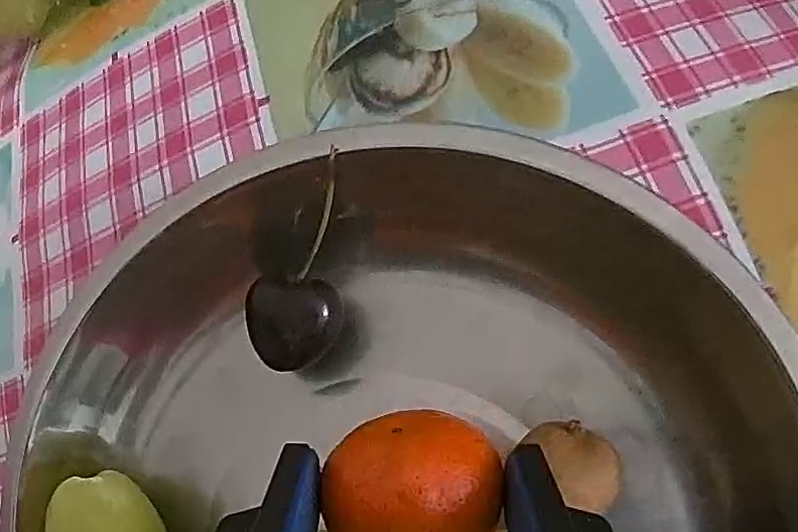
(1) Would the green fruit near <103, 514> survive a crop that discards the right half of the image?
Solution: yes
(2) Trimming the picture strip by strip from its bottom, does the dark cherry near <293, 317> survive longer than the green fruit near <103, 514>?
Solution: yes
